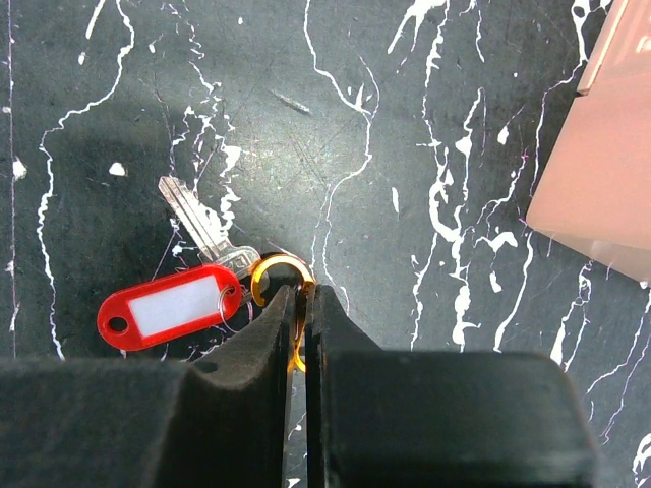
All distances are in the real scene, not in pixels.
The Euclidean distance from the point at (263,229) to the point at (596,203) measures 13cm.
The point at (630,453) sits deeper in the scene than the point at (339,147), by 11cm.
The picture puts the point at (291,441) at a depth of 17cm.
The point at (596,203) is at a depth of 16cm.
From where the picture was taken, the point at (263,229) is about 15cm away.
